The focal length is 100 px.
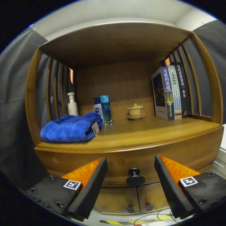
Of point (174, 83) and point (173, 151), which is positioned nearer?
point (173, 151)

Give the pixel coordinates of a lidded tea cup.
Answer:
(136, 111)

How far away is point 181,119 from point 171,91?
0.13 meters

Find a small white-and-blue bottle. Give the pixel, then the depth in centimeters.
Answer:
[97,108], 49.9 centimeters

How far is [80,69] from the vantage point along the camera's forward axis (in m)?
0.58

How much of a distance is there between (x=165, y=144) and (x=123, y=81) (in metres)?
0.47

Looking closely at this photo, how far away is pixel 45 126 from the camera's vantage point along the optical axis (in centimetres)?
27.6

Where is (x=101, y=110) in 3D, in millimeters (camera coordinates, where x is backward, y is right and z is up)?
(-485, -56, 16)

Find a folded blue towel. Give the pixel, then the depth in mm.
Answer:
(70,128), 247 mm

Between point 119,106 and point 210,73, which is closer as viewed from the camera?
point 210,73

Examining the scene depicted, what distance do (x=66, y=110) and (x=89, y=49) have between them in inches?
13.22

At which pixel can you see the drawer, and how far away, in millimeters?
[133,164], 194 millimeters

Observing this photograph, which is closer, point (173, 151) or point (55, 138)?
point (173, 151)

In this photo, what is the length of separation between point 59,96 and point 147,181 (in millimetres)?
482

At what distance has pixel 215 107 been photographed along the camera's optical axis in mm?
182

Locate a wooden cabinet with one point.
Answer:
(127, 147)

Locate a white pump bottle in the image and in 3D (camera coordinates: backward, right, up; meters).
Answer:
(71,105), at (-0.471, -0.200, 0.044)

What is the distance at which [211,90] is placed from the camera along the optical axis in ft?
0.63

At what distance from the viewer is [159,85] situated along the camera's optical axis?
40.6cm

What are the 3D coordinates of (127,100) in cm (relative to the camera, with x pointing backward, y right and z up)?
(-56.0, 7.9, 7.9)

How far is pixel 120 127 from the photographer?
1.182ft

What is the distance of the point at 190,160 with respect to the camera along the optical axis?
0.595ft

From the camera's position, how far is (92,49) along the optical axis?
0.37 metres
